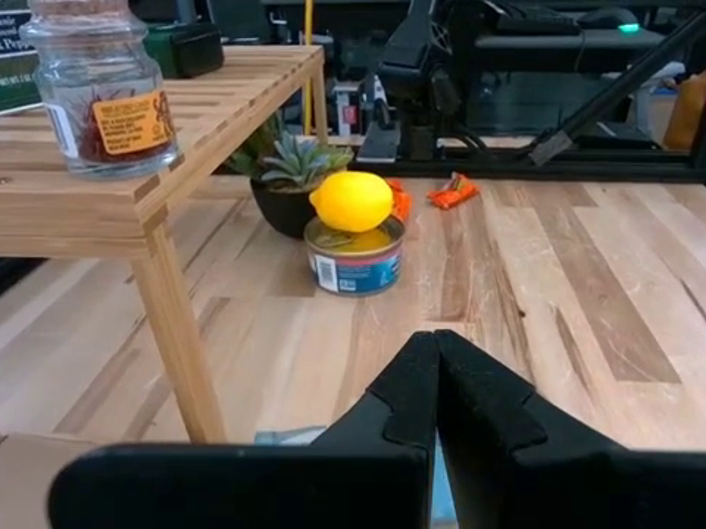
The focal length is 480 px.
At what distance from the camera does point (333,216) appear? Give it in centimetres.
Answer: 39.9
Let me know the depth of point (271,469). Give it in centimetres.
Answer: 3.5
Estimate, in the real 3D scene, the distance from point (434,50) to point (271,469). Give it in centimetres.
Answer: 59.3
So is point (434,50) further from the camera than 110 centimetres, would you say? Write 1 for yes and 0 for no.
Answer: 0
